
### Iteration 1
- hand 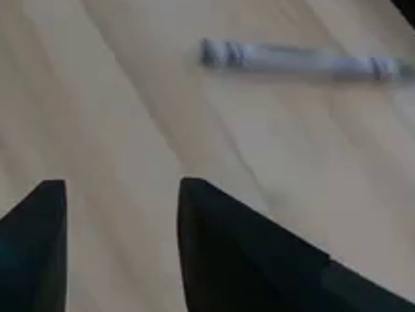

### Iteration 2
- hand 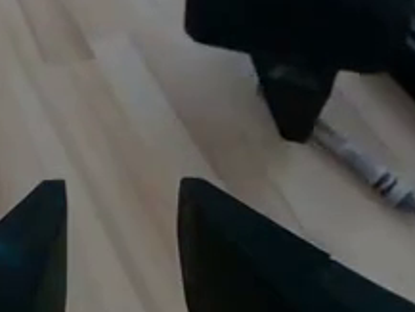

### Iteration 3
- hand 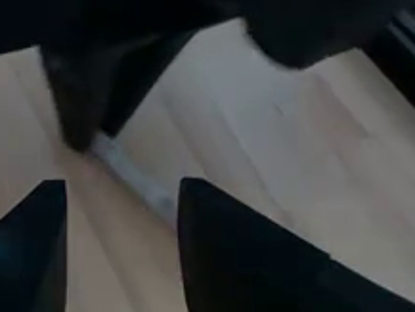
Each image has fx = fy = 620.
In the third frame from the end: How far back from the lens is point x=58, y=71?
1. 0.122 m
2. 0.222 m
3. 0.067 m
2
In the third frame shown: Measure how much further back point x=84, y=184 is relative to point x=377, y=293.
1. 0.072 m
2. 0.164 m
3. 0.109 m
2
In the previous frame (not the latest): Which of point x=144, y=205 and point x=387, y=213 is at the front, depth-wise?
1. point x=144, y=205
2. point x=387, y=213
1
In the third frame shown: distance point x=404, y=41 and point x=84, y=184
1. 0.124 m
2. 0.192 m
2
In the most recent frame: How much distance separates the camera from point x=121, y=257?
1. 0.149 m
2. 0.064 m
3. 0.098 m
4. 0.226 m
4
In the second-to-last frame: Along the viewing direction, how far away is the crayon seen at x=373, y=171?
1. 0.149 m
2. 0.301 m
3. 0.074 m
2
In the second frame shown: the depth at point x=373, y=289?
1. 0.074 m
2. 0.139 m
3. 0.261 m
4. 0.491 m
1
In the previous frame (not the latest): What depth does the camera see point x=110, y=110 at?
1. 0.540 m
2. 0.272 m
2
